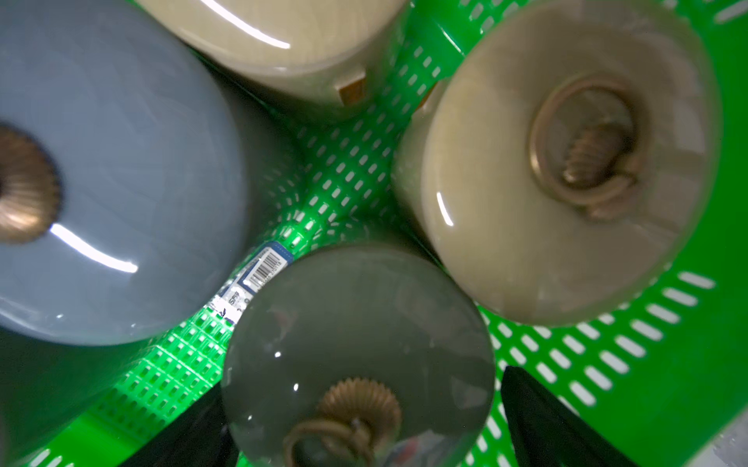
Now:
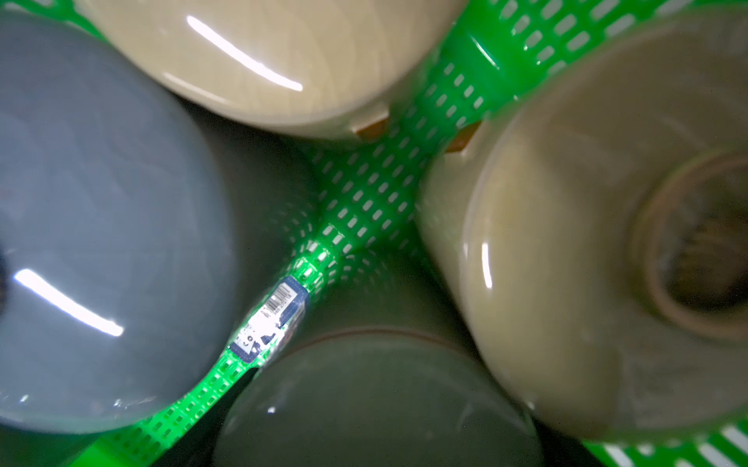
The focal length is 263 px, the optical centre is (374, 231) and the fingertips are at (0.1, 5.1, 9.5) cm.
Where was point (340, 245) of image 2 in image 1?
[325, 214]
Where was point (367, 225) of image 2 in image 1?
[349, 194]
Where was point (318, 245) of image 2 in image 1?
[305, 215]
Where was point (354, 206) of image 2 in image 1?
[337, 178]
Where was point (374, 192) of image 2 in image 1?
[355, 164]
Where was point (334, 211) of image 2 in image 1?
[319, 183]
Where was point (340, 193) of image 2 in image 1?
[324, 166]
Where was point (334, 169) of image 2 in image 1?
[318, 143]
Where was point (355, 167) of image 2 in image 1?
[338, 141]
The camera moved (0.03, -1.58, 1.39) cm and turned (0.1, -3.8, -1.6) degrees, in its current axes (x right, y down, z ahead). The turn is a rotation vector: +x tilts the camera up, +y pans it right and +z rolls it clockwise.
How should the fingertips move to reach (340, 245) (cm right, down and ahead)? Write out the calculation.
Match in image 1: (325, 214)
Lens distortion: small
Without the rotation = (325, 214) rotated by (-0.1, 3.8, 1.6) degrees = (343, 214)
Shift in y = 214 - 245 = -31 px
Pixels from centre = 214 - 231 = -17 px
Depth = (focal length · move down - pixels from centre · move ahead) / shift = (263 · (-1.58) - (-17) · 1.39) / (-31) = (-415.54 - (-23.63)) / (-31) = -391.91 / (-31) = 12.6 cm
Right of the camera = (x - centre x) · depth / focal length = (340 - 374) · 12.6 / 263 = -1.6 cm
Down from the camera = (y - centre y) · depth / focal length = (245 - 231) · 12.6 / 263 = 0.7 cm
From the fingertips = (right, down, depth) - fingertips = (-1.6, 0.7, 12.6) - (0.1, 5.1, 9.5) = (-1.7, -4.4, 3.1) cm
Between the fingers? no
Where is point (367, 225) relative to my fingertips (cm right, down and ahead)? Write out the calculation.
Match in image 1: (349, 194)
Lens distortion: small, but non-square pixels can throw off triangulation
Estimated depth ≈ 13.0 cm
Right of the camera = (x - centre x) · depth / focal length = (367 - 374) · 13.0 / 263 = -0.3 cm
Down from the camera = (y - centre y) · depth / focal length = (225 - 231) · 13.0 / 263 = -0.3 cm
From the fingertips = (right, down, depth) - fingertips = (-0.3, -0.3, 13.0) - (0.1, 5.1, 9.5) = (-0.4, -5.4, 3.5) cm
Between the fingers? no
